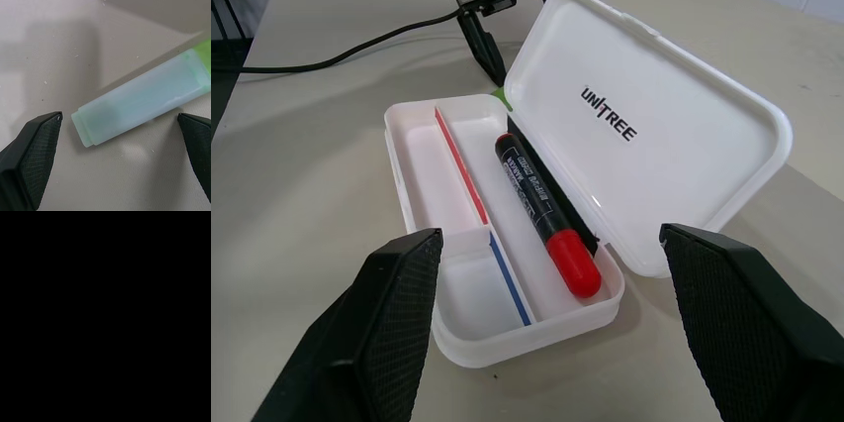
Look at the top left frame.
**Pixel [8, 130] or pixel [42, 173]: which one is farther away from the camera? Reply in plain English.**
My answer is pixel [8, 130].

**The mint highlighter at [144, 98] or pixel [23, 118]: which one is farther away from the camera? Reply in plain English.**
My answer is pixel [23, 118].

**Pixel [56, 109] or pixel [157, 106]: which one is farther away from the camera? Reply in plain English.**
My answer is pixel [56, 109].

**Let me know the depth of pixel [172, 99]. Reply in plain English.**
Its depth is about 3.4in.

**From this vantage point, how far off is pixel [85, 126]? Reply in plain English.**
3.8in from the camera.

